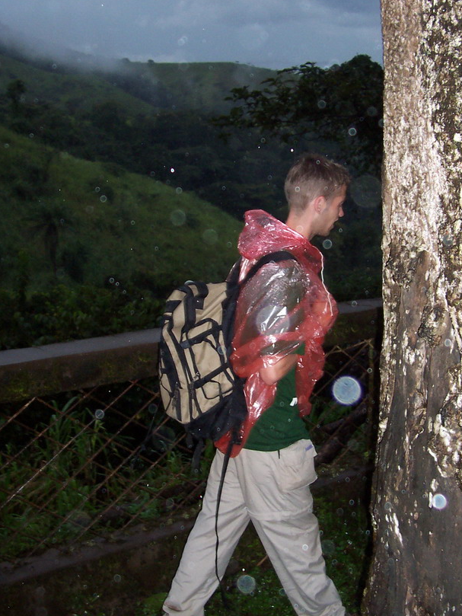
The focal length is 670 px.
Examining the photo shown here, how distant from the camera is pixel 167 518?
3.14 m

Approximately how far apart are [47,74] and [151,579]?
18855mm

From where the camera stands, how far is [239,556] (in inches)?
130

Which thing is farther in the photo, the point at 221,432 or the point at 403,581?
the point at 221,432

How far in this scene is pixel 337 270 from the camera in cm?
1046

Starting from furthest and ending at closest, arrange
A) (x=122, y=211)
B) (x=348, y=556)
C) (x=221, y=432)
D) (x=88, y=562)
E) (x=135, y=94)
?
1. (x=135, y=94)
2. (x=122, y=211)
3. (x=348, y=556)
4. (x=88, y=562)
5. (x=221, y=432)

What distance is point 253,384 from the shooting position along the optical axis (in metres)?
2.29

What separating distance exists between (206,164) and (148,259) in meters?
2.62

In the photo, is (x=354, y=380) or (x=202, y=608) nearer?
(x=202, y=608)

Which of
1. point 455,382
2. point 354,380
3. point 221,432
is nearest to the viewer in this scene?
point 455,382

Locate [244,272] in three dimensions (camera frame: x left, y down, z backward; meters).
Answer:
(-0.05, -0.12, -2.28)

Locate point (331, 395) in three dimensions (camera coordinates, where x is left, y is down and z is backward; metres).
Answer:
(-0.73, 0.64, -4.86)

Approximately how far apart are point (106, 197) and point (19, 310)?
8.79m

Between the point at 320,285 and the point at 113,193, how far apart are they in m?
11.9

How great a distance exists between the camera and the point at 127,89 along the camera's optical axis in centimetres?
1976

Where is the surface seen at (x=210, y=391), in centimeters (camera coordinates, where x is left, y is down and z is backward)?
(7, 29, -227)

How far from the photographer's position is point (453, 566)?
152 centimetres

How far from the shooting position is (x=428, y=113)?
150 centimetres

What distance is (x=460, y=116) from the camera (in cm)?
143

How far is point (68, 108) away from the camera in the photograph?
1574cm

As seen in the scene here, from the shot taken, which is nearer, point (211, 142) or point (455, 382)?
point (455, 382)

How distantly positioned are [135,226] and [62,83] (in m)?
7.65

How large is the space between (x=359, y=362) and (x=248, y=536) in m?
1.43
